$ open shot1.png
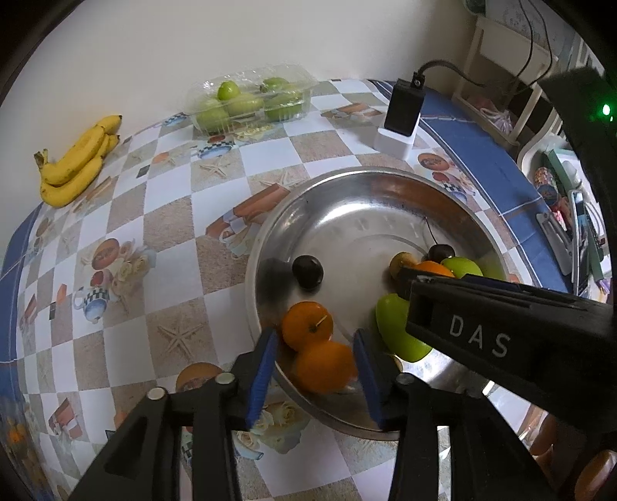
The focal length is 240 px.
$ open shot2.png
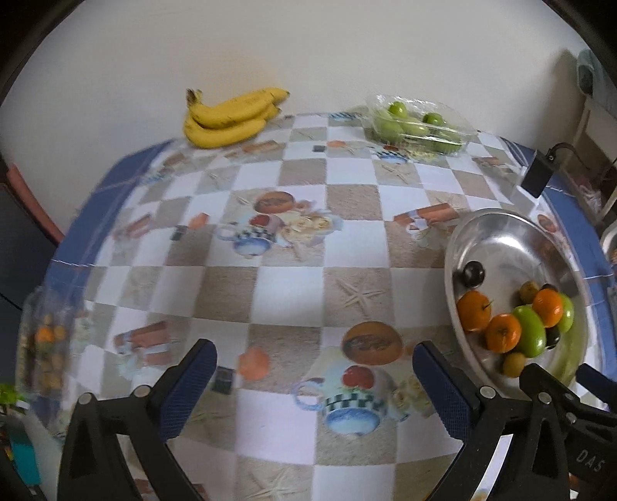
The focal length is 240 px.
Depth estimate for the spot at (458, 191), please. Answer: 0.279 metres from the camera.
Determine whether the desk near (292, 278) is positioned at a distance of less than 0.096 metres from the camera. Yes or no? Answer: no
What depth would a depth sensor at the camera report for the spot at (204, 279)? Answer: Looks like 0.241 metres.
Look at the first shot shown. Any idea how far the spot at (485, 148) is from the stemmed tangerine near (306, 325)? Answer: Best guess: 0.449 metres.
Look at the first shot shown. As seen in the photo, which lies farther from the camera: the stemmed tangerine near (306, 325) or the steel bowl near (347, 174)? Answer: The steel bowl sits farther back.
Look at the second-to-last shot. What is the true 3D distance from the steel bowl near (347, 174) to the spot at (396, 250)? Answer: My estimate is 0.086 metres.
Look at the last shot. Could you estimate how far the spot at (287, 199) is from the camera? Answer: The camera is 0.289 metres from the spot at (287, 199).
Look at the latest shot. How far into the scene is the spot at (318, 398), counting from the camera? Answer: 0.173 metres from the camera.
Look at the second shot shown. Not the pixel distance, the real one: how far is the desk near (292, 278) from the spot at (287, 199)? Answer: About 0.113 metres apart.
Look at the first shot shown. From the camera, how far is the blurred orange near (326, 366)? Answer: Approximately 0.127 metres.
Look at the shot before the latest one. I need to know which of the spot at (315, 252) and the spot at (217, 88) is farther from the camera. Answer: The spot at (217, 88), I'd say.
